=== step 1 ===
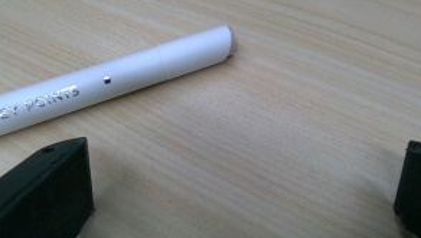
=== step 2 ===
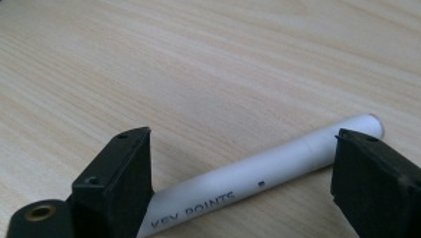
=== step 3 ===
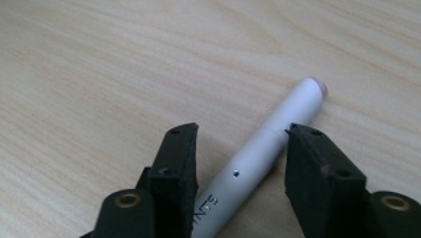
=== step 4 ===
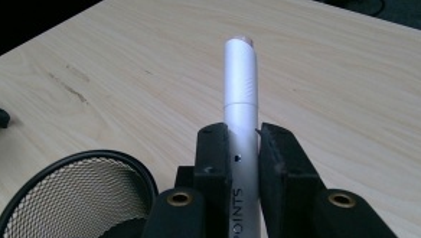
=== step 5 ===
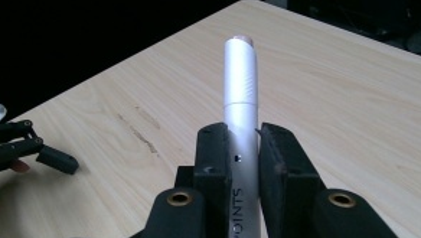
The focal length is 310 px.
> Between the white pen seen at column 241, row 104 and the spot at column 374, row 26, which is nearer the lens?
the white pen seen at column 241, row 104
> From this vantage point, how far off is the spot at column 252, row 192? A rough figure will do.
95mm
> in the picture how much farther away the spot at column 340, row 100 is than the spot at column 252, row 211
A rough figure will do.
275mm
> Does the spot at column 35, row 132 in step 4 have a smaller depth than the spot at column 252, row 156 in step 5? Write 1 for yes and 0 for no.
0
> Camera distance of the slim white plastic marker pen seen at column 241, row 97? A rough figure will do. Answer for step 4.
111mm
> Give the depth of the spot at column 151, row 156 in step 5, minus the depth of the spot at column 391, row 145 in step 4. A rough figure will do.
62mm
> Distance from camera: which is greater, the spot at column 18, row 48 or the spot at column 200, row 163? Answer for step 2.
the spot at column 18, row 48
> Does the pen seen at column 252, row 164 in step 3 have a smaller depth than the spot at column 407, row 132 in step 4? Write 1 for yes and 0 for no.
1
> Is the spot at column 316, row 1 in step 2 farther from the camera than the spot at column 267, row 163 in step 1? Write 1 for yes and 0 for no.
1
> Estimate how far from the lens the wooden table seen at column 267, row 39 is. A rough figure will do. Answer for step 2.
143mm
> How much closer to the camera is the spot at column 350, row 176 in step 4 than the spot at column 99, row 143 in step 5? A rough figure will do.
105mm
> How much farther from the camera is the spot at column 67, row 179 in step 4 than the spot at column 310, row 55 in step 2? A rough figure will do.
58mm
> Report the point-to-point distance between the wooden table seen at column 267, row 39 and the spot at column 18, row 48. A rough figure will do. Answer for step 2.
118mm
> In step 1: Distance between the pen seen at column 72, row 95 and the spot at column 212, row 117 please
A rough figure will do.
47mm
